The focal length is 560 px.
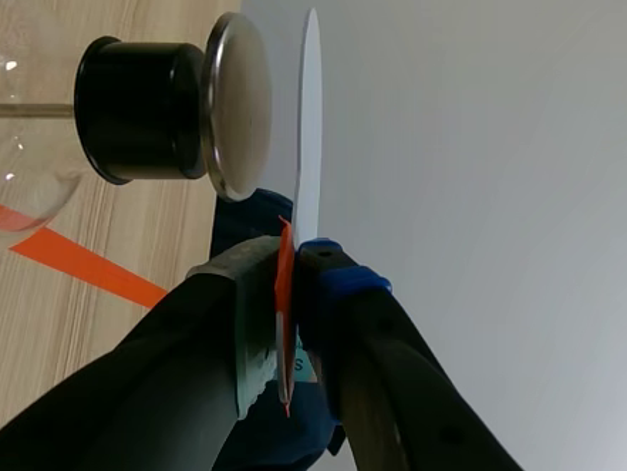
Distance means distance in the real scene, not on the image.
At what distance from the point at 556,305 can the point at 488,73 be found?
0.45 m

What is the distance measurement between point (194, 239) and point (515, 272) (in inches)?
26.47

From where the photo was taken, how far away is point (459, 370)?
1117 mm

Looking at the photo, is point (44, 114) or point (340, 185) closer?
point (44, 114)

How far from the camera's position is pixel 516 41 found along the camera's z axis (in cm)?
83.5

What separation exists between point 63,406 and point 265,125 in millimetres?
114

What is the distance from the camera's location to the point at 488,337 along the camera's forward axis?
3.508 ft

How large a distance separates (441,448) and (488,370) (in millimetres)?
1124

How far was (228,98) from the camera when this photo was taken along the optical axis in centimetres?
13.6

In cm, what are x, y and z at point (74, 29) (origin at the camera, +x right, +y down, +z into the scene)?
(-14.1, -12.2, 33.6)

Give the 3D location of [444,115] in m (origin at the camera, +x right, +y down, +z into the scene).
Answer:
(0.213, -0.194, 0.896)

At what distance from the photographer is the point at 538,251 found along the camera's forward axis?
38.12 inches

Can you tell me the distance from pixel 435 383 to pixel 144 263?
384mm

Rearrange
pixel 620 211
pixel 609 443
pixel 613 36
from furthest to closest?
pixel 609 443
pixel 620 211
pixel 613 36

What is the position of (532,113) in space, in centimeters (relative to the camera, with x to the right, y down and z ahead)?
(35.1, -19.6, 87.2)

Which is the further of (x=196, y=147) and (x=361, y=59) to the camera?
(x=361, y=59)

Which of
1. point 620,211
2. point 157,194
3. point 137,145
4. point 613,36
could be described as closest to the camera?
point 137,145

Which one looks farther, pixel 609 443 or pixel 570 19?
pixel 609 443

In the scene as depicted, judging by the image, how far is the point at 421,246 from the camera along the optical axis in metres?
1.00

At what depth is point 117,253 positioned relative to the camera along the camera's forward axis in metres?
0.39

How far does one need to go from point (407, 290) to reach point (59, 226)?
0.80m

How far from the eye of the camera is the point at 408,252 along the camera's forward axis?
1013 mm

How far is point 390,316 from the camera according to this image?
0.301ft
